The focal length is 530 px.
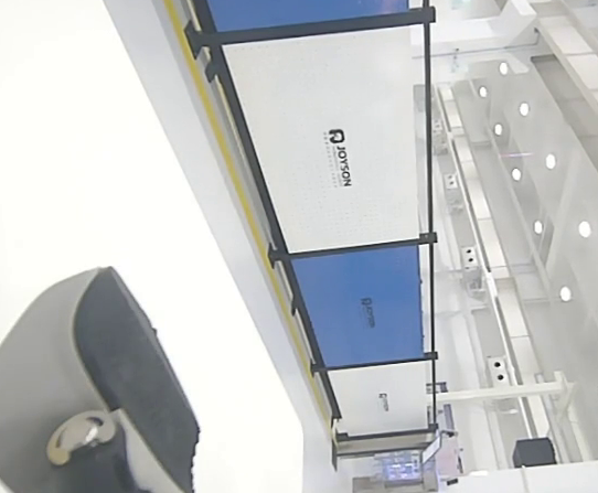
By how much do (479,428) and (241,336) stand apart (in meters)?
4.820

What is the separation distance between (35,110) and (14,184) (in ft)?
0.182

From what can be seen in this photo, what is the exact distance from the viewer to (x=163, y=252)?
49.3 cm

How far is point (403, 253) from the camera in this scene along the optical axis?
2.819m

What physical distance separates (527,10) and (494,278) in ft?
9.369

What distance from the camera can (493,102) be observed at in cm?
589.8

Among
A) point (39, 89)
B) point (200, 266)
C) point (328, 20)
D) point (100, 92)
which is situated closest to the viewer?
point (39, 89)

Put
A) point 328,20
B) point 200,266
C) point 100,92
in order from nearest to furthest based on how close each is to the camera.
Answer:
point 100,92, point 200,266, point 328,20

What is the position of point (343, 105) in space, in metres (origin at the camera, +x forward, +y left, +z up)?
(2.276, -0.207, 0.629)

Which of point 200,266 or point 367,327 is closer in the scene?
point 200,266

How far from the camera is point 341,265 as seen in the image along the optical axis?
2.931 metres

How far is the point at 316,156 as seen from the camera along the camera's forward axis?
246.2cm

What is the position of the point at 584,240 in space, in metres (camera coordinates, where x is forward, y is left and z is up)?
(4.562, -2.790, 0.063)

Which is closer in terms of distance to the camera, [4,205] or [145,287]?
[4,205]

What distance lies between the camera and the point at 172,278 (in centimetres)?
50.4

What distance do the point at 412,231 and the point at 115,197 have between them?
241.3 centimetres

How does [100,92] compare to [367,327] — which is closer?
[100,92]

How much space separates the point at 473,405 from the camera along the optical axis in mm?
4881

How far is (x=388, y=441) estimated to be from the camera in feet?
13.988

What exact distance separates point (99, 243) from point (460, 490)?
399.3 cm

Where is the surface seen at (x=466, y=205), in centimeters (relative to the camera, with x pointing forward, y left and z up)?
(587.1, -202.1, 49.4)

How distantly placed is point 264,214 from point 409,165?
2.670ft

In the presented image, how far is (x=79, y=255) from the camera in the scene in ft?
1.211
